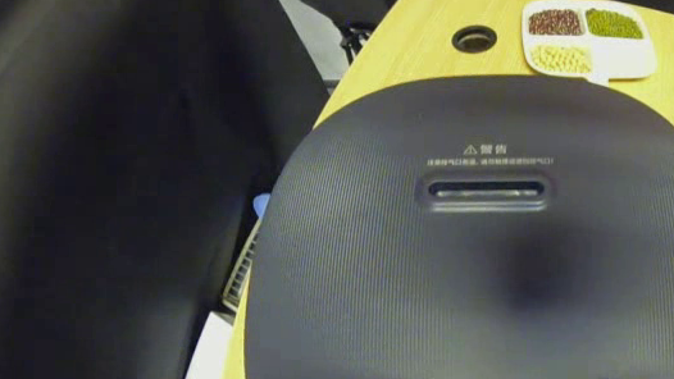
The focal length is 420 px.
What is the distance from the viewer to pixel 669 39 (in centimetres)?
37.9

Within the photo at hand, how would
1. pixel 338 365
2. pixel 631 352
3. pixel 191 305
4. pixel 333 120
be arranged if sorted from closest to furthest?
pixel 631 352
pixel 338 365
pixel 333 120
pixel 191 305

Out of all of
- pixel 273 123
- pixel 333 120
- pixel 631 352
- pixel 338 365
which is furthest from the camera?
pixel 273 123

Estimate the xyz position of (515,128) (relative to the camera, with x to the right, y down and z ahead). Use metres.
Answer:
(0.083, -0.035, 0.181)

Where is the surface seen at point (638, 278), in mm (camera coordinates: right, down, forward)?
(119, 41, 127)

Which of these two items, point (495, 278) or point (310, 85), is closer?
point (495, 278)

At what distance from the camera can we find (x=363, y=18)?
98.0 cm

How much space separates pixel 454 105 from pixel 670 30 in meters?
0.465

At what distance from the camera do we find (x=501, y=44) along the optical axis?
0.465 meters

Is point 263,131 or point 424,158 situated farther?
point 263,131

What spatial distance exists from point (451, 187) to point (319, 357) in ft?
0.347

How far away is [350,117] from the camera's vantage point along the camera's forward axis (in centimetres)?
22.3

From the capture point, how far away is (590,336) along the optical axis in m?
0.126

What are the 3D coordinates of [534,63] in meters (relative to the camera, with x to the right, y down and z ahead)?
(0.216, -0.174, 0.418)

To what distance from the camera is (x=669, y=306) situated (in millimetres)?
116

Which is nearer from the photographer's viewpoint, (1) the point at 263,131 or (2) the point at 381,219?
(2) the point at 381,219

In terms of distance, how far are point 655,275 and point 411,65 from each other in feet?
1.457

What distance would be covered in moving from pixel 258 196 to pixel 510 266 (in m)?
1.074

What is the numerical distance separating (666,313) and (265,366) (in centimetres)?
18.1

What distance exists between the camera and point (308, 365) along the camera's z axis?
0.556 feet

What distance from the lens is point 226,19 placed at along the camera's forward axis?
2.784 ft

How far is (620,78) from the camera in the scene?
0.377 m

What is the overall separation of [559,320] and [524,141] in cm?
9.6
